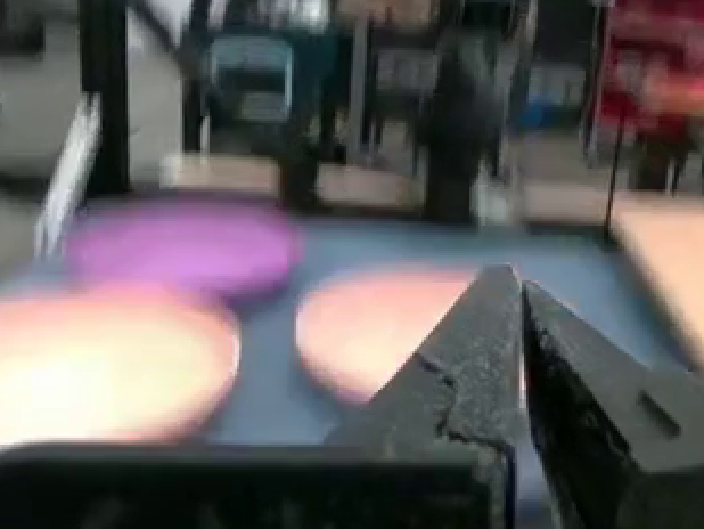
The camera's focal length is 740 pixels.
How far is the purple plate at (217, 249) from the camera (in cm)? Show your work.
Actual size ≈ 19.3 cm
Edges: (70, 238), (299, 256)
Apparent size = sqrt((299 - 70)^2 + (256 - 238)^2) = 230 px
Distance from the camera = focal length * actual size / apparent size = 740 * 19.3 / 230 = 62.1 cm
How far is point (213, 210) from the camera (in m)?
0.709
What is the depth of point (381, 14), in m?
2.848
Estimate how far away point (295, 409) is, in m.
0.443
